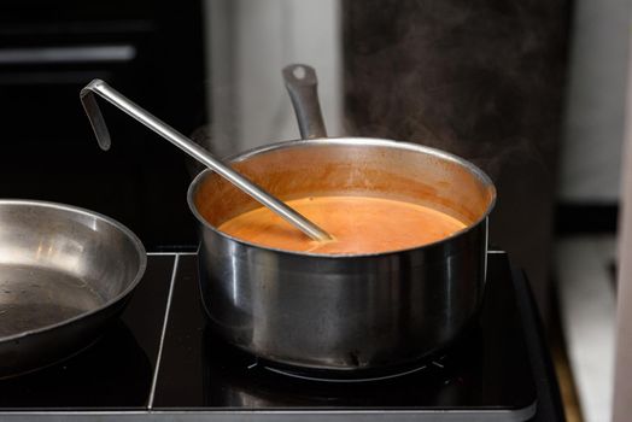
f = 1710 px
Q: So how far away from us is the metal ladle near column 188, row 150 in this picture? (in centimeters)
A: Estimated at 135cm.
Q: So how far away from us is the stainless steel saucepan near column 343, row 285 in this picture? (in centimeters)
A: That's 126cm.
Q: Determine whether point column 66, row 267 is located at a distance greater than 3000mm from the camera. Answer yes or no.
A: No
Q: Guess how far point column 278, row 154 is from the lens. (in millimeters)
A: Somewhere near 1478mm.
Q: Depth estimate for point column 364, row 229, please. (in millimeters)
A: Its depth is about 1478mm.
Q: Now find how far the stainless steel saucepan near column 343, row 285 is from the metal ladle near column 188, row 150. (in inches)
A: About 7in apart.
